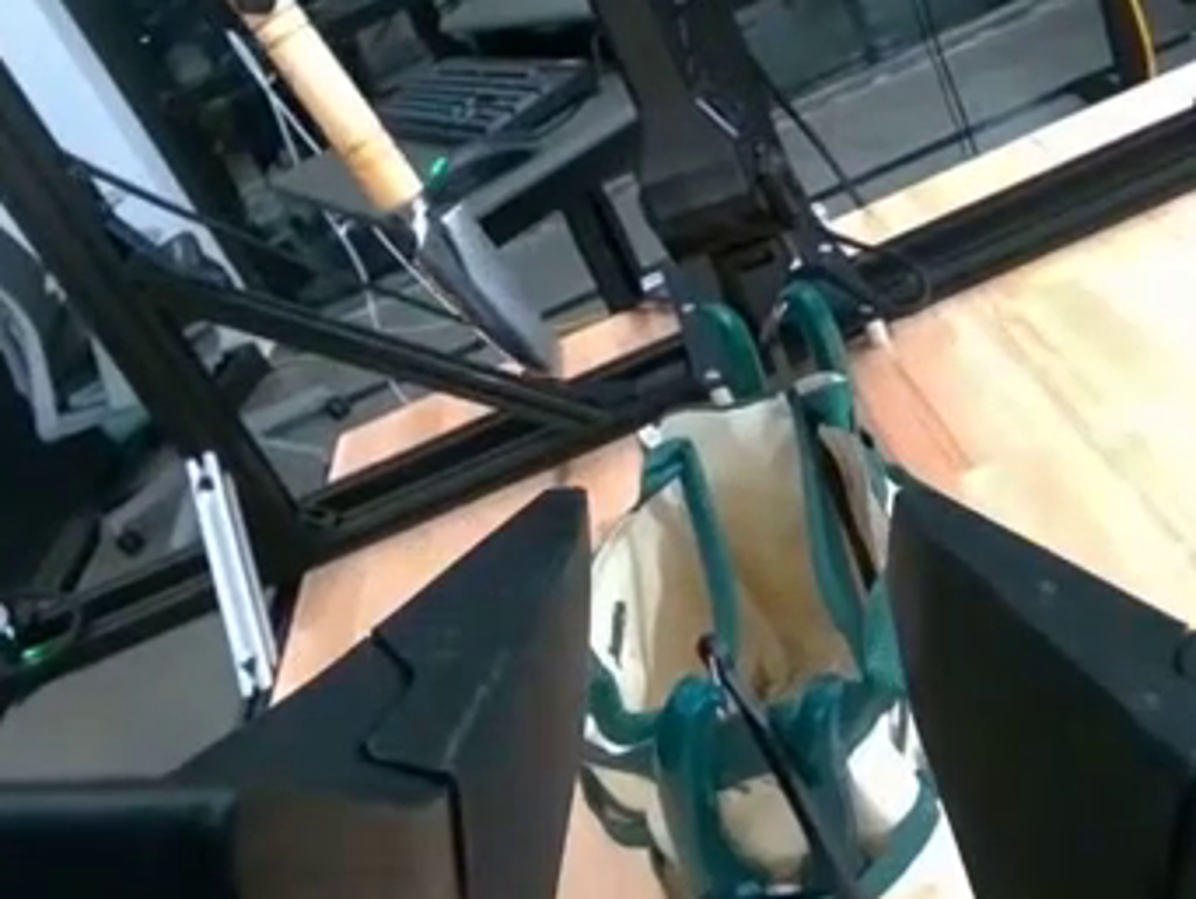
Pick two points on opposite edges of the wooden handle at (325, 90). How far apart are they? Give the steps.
Real size ≈ 7.6 cm
Endpoints: (271, 11), (405, 204)
Size in pixels = sqrt((405 - 271)^2 + (204 - 11)^2) = 235 px
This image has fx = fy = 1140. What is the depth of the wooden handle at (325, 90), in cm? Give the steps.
Distance from the camera = focal length * real size / size in pixels = 1140 * 7.6 / 235 = 36.9 cm
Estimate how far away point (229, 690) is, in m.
0.688
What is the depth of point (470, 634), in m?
0.073
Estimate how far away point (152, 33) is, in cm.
348.3
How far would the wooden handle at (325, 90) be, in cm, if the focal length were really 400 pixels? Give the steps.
Distance from the camera = focal length * real size / size in pixels = 400 * 7.6 / 235 = 12.9 cm
